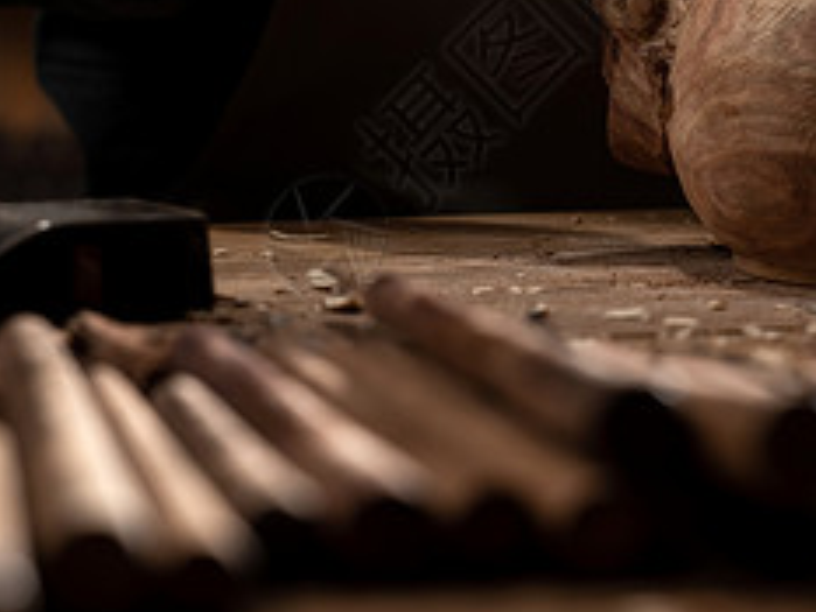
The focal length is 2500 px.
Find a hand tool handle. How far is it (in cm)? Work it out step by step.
Pixel: (75, 473)
Edges: (19, 316), (120, 610)
Size in the image = sqrt((120 - 19)^2 + (610 - 316)^2) = 311 px
True size: about 7.6 cm
Depth = focal length * true size / size in the image = 2500 * 7.6 / 311 = 61.1 cm
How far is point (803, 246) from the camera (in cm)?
91.6
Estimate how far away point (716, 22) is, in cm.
93.7
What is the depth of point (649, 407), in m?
0.615
